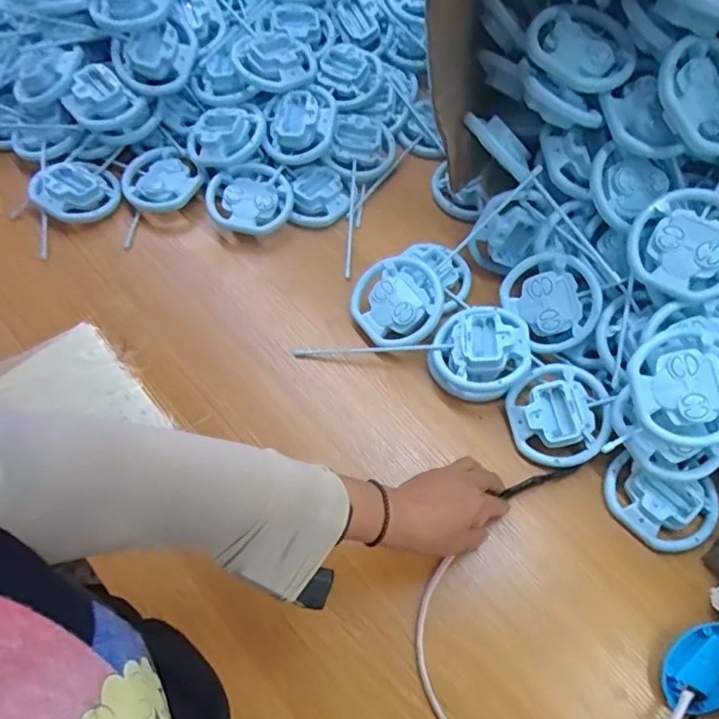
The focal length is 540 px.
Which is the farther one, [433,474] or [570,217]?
[570,217]

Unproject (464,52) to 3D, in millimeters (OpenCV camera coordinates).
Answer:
(119, -343, 633)

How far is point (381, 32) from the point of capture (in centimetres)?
84.3

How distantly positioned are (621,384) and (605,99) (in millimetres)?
274

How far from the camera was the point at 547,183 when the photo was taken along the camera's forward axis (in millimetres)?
600

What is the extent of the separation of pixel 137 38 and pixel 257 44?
149mm

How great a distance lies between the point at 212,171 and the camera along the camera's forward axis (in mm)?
720

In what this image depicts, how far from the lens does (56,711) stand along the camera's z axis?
6.89 inches

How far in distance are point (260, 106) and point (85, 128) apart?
228mm

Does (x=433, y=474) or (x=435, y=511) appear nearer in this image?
(x=435, y=511)

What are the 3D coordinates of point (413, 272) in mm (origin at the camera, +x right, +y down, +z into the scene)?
(65, -100, 645)

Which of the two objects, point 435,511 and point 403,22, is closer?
point 435,511

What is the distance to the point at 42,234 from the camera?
0.73 metres

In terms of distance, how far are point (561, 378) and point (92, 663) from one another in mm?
481

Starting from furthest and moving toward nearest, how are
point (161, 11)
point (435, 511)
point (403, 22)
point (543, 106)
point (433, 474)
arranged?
point (403, 22) > point (161, 11) > point (543, 106) > point (433, 474) > point (435, 511)

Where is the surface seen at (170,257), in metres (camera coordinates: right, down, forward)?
(-0.243, -0.129, 0.721)

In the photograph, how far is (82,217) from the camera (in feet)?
2.37

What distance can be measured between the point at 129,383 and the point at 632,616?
558 millimetres

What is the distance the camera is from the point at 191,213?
2.470 ft

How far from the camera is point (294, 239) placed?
71.5cm

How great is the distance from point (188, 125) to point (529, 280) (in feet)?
1.71

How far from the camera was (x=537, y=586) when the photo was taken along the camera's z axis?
49.6 centimetres

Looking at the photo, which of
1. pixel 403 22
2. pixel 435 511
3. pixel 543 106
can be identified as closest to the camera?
pixel 435 511
